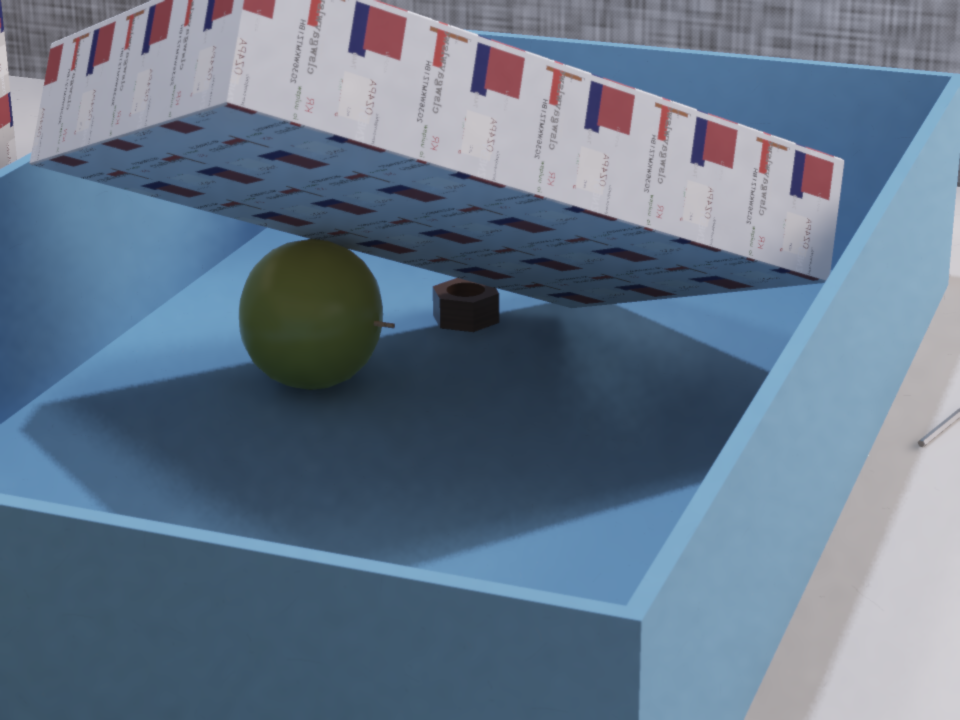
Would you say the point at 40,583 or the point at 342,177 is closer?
the point at 40,583

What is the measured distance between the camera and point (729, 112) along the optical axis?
117.0cm

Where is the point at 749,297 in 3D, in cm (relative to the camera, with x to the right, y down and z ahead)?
(14.6, -3.4, 114.8)

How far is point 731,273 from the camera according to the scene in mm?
969

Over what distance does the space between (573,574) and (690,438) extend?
14.1 cm

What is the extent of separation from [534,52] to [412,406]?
271 millimetres

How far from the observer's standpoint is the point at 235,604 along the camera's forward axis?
660mm

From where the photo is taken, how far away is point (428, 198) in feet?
2.971

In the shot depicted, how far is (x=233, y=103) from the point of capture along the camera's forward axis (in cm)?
79.5

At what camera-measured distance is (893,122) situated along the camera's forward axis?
1140mm

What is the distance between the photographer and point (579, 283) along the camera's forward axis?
104.9 cm

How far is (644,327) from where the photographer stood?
1110mm

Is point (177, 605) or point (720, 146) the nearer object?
point (177, 605)

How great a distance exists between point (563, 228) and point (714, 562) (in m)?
0.268

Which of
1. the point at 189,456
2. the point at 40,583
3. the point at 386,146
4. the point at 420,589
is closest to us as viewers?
the point at 420,589

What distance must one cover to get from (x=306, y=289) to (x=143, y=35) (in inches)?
6.69

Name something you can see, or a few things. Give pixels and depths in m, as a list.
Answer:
- nut (465,305): 1.101 m

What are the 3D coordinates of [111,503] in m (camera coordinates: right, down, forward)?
(-0.162, 0.063, 0.932)
